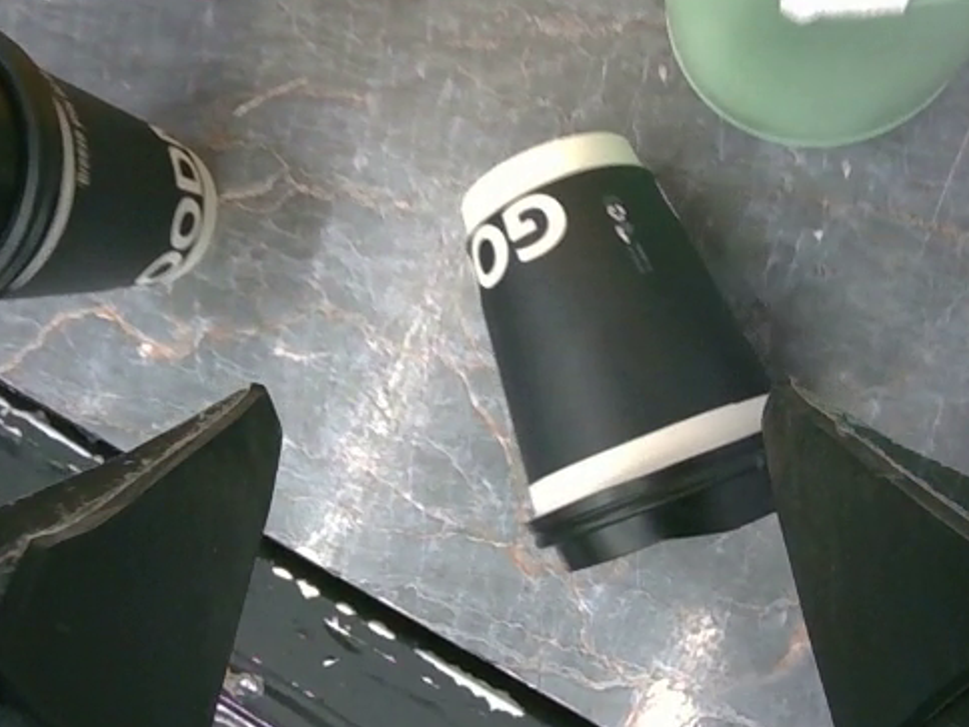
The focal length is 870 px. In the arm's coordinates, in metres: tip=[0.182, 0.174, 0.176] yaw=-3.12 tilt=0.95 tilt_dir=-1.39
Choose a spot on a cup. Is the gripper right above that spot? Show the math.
Cup: at (629, 367)
Where the gripper would land: (593, 386)
Gap right in the picture: about 0.009 m
Gap up in the picture: about 0.005 m
Picture right, in the arm's axes = (cos(yaw), sin(yaw)) = (cos(-3.12), sin(-3.12)) = (-1.000, -0.022)
Picture up, in the arm's axes = (-sin(yaw), cos(yaw)) = (0.022, -1.000)
Move = gap right * picture right + gap up * picture up = 0.009 * (-1.000, -0.022) + 0.005 * (0.022, -1.000) = (-0.009, -0.005) m
Target = tip + move = (0.182, 0.174) + (-0.009, -0.005) = (0.173, 0.169) m
Length of the move = sqrt((-0.009)^2 + (-0.005)^2) = 0.010 m
Lined up (within 0.02 m)? 0.010 < 0.02, so yes
